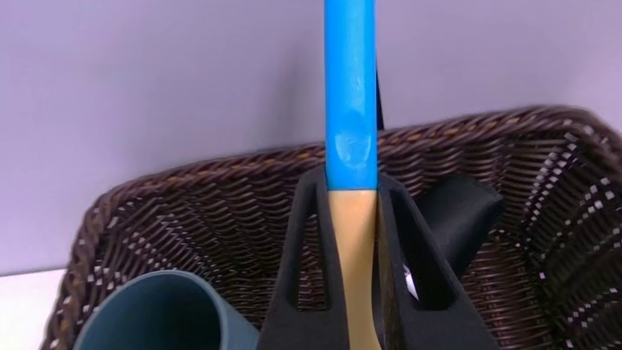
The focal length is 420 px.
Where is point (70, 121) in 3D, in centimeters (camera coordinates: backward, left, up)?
(-23.6, 13.5, 3.0)

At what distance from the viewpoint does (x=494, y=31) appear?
19.4 cm

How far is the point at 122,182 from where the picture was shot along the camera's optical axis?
28.1 cm

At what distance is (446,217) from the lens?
0.233m

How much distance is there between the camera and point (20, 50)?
7.85 inches

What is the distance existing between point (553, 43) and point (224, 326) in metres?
0.199

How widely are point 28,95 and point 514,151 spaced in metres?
0.266

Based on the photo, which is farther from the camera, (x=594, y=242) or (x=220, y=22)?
(x=594, y=242)

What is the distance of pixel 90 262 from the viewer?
0.233 metres

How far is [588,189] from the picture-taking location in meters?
0.217

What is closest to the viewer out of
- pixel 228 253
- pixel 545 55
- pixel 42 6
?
pixel 42 6

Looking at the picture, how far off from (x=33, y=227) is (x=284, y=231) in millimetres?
203

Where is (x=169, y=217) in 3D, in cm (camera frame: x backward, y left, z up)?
(-26.9, 9.1, -2.8)

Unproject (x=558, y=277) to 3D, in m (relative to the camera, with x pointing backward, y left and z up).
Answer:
(-0.248, -0.150, -0.062)

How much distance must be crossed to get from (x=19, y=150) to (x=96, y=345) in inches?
5.49

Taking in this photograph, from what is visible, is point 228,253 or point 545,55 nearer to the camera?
point 545,55

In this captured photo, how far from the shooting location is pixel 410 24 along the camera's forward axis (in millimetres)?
191

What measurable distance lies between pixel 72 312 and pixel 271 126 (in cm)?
14.6

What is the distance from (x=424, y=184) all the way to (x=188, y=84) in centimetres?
14.7

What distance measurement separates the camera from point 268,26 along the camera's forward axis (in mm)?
192

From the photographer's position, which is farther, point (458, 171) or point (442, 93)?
point (458, 171)

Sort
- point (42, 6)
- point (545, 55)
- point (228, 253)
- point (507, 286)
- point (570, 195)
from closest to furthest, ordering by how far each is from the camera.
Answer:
point (42, 6), point (545, 55), point (570, 195), point (507, 286), point (228, 253)

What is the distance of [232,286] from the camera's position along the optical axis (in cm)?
31.1
